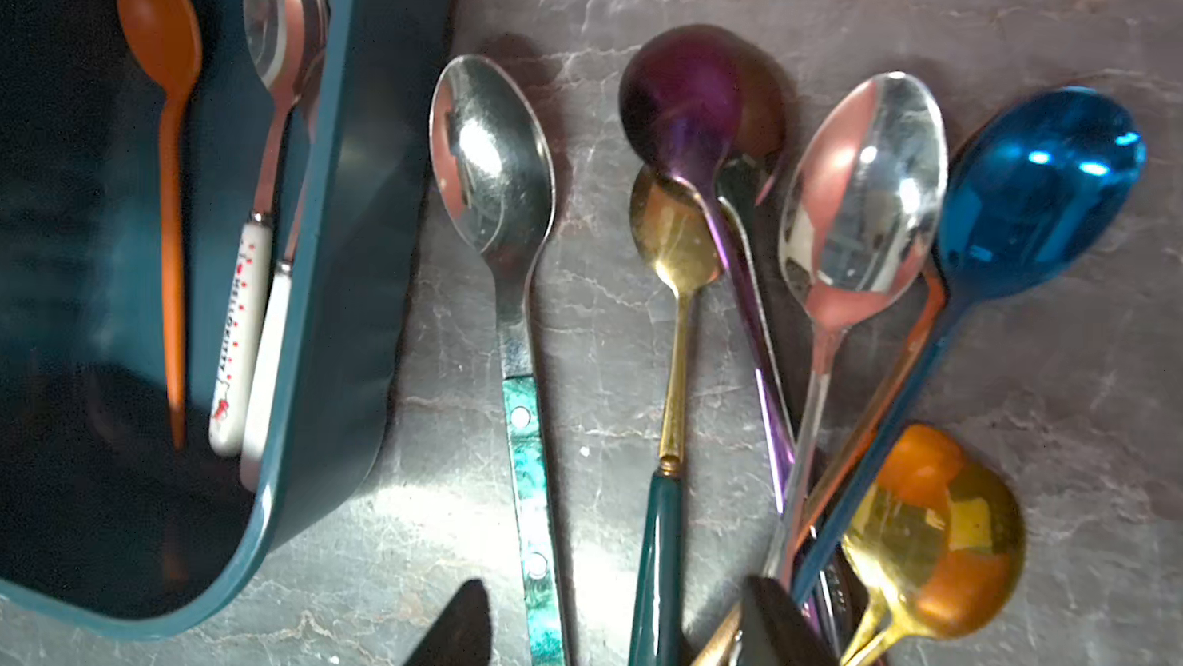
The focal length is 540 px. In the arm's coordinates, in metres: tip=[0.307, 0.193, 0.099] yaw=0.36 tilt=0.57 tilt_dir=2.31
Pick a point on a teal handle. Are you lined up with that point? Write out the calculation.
Teal handle: at (658, 591)
Spot straight below the gripper: (673, 494)
Gap right in the picture ≈ -0.006 m
Gap up in the picture ≈ -0.029 m
Picture right, in the arm's axes = (cos(yaw), sin(yaw)) = (cos(0.36), sin(0.36)) = (0.936, 0.352)
Picture up, in the arm's axes = (-sin(yaw), cos(yaw)) = (-0.352, 0.936)
Move = gap right · picture right + gap up · picture up = -0.006 · (0.936, 0.352) + (-0.029) · (-0.352, 0.936) = (0.005, -0.029) m
Goal = tip + move = (0.307, 0.193) + (0.005, -0.029) = (0.312, 0.164) m
Distance to move = √(0.005² + (-0.029)²) = 0.029 m
Lined up (within 0.02 m)? 0.029 ≥ 0.02, so no
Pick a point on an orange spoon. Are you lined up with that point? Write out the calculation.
Orange spoon: at (157, 18)
Spot straight below the gripper: (673, 494)
Gap right in the picture ≈ -0.195 m
Gap up in the picture ≈ 0.159 m
Picture right, in the arm's axes = (cos(yaw), sin(yaw)) = (cos(0.36), sin(0.36)) = (0.936, 0.352)
Picture up, in the arm's axes = (-sin(yaw), cos(yaw)) = (-0.352, 0.936)
Move = gap right · picture right + gap up · picture up = -0.195 · (0.936, 0.352) + 0.159 · (-0.352, 0.936) = (-0.238, 0.080) m
Goal = tip + move = (0.307, 0.193) + (-0.238, 0.080) = (0.069, 0.273) m
Distance to move = √((-0.238)² + 0.080²) = 0.251 m
Lined up (within 0.02 m)? 0.251 ≥ 0.02, so no
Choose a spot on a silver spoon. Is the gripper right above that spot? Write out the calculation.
Silver spoon: at (493, 168)
Spot straight below the gripper: (673, 494)
Gap right in the picture ≈ -0.057 m
Gap up in the picture ≈ 0.096 m
Picture right, in the arm's axes = (cos(yaw), sin(yaw)) = (cos(0.36), sin(0.36)) = (0.936, 0.352)
Picture up, in the arm's axes = (-sin(yaw), cos(yaw)) = (-0.352, 0.936)
Move = gap right · picture right + gap up · picture up = -0.057 · (0.936, 0.352) + 0.096 · (-0.352, 0.936) = (-0.087, 0.070) m
Goal = tip + move = (0.307, 0.193) + (-0.087, 0.070) = (0.220, 0.263) m
Distance to move = √((-0.087)² + 0.070²) = 0.112 m
Lined up (within 0.02 m)? 0.112 ≥ 0.02, so no
